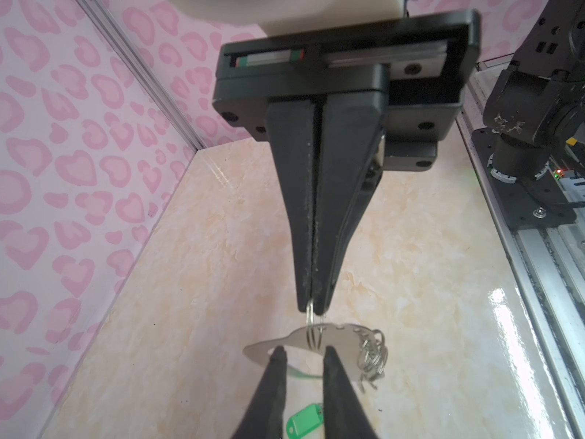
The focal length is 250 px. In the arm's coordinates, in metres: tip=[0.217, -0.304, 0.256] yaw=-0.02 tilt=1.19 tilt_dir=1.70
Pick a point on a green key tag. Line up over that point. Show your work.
Green key tag: at (302, 423)
Going straight down, the gripper lands at: (376, 412)
Error right in the picture ≈ -0.086 m
Error up in the picture ≈ -0.007 m
Picture right, in the arm's axes = (cos(yaw), sin(yaw)) = (cos(-0.02), sin(-0.02)) = (1.000, -0.020)
Picture up, in the arm's axes = (-sin(yaw), cos(yaw)) = (0.020, 1.000)
Move = error right × picture right + error up × picture up = -0.086 × (1.000, -0.020) + (-0.007) × (0.020, 1.000) = (-0.086, -0.005) m
Target = tip + move = (0.217, -0.304) + (-0.086, -0.005) = (0.131, -0.309) m
Distance to move = √((-0.086)² + (-0.005)²) = 0.086 m
Lined up to begin with (within 0.02 m)? 0.086 ≥ 0.02, so no
